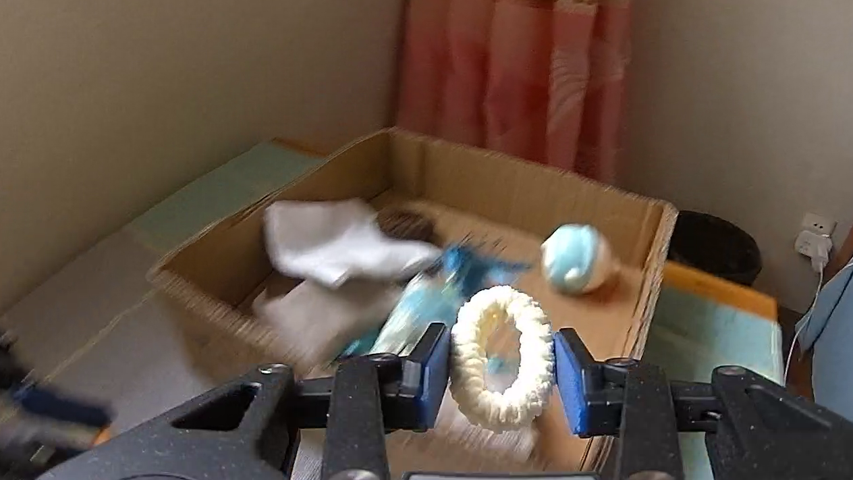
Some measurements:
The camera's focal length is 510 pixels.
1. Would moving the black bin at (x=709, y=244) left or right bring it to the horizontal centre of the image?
Left
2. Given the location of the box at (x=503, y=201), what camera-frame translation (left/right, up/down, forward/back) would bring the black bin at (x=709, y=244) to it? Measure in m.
0.485 meters to the left; 0.068 meters up; 0.687 meters back
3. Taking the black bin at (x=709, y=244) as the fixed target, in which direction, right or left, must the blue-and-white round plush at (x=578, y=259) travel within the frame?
Right
